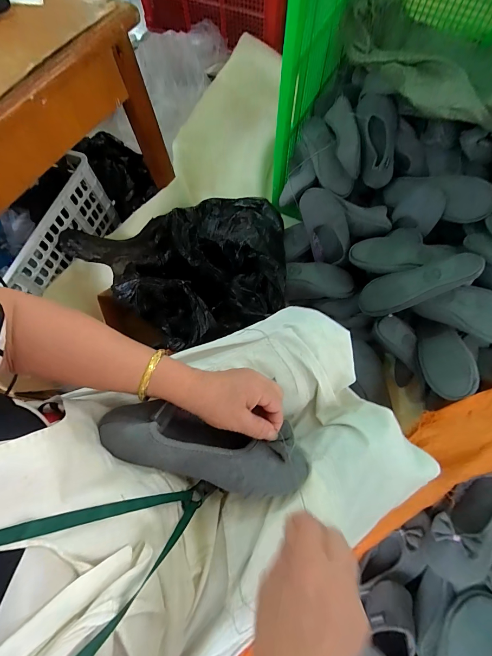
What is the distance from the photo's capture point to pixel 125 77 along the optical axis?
1.764ft

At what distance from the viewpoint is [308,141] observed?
0.841 metres

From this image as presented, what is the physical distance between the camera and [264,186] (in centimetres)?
110.2

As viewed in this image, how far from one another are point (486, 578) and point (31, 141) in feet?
3.445

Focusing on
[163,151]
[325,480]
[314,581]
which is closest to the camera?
[314,581]

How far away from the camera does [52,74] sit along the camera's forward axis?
0.431 m

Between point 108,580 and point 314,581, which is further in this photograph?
point 314,581

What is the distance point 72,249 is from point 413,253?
2.688ft

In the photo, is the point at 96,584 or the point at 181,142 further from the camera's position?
the point at 181,142

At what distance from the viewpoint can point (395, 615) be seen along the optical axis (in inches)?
21.36

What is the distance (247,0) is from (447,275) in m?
1.207

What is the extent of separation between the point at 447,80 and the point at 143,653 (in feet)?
3.361

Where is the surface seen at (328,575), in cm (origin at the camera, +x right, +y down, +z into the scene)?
(6.4, 19.1, 23.7)

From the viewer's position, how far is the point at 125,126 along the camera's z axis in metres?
1.007

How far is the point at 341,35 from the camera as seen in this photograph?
735 mm

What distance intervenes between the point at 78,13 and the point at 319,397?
645 mm

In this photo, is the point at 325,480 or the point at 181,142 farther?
the point at 181,142

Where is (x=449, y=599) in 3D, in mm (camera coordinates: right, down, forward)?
(370, 494, 558)

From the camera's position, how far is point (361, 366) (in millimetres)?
783

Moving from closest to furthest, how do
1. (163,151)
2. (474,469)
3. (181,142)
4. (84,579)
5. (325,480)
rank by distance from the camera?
(84,579) → (325,480) → (474,469) → (163,151) → (181,142)

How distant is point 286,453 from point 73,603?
0.763 feet

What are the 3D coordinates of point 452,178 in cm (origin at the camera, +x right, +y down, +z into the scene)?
(48.9, -35.3, 72.5)

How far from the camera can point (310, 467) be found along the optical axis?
1.235ft
